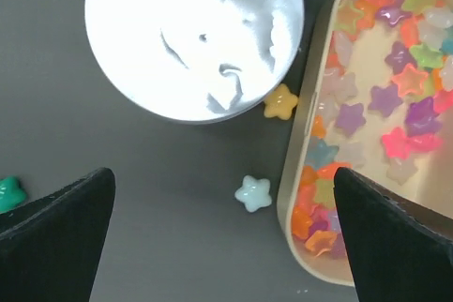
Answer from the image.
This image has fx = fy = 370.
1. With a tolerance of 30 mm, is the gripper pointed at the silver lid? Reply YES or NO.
NO.
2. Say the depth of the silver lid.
143 mm.
